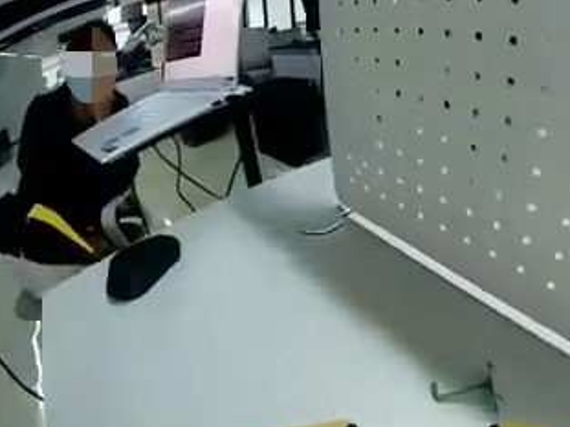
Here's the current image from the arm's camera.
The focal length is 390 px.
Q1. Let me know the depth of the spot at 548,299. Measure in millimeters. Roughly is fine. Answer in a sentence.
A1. It's about 215 millimetres away.

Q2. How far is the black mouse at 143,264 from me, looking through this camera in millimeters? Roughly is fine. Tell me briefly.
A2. 402 millimetres, roughly.

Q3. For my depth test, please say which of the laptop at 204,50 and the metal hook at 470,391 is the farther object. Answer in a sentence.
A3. I'd go with the laptop.

